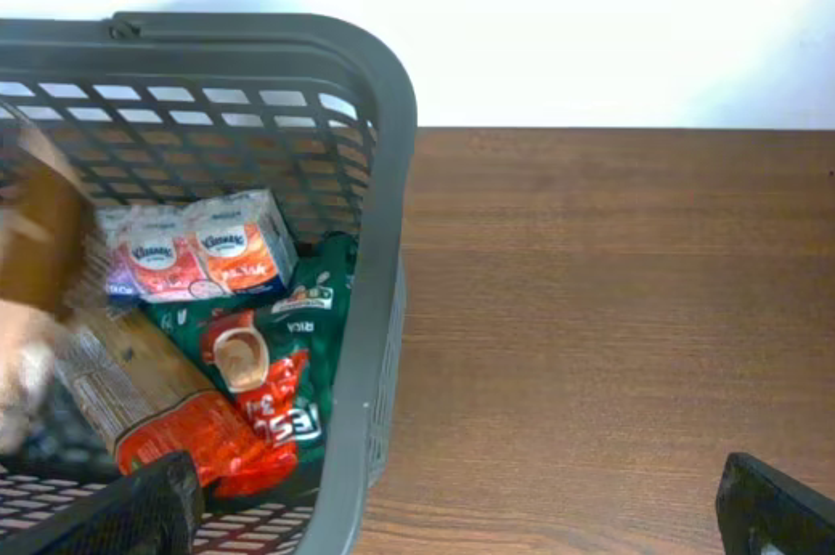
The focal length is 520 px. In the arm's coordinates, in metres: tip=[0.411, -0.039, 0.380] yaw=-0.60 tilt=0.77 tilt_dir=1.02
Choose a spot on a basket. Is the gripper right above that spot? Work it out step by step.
Basket: at (196, 106)
Going straight down, the gripper lands at: (481, 475)
Offset right in the image: about -0.178 m
Offset up in the image: about 0.218 m
Image right, in the arm's axes = (cos(yaw), sin(yaw)) = (cos(-0.60), sin(-0.60)) = (0.825, -0.565)
Image up, in the arm's axes = (-sin(yaw), cos(yaw)) = (0.565, 0.825)
Move = offset right * image right + offset up * image up = -0.178 * (0.825, -0.565) + 0.218 * (0.565, 0.825) = (-0.024, 0.280) m
Goal = tip + move = (0.411, -0.039) + (-0.024, 0.280) = (0.387, 0.241) m
Length of the move = sqrt((-0.024)^2 + 0.280^2) = 0.281 m
Lined up (within 0.02 m)? 0.281 >= 0.02, so no
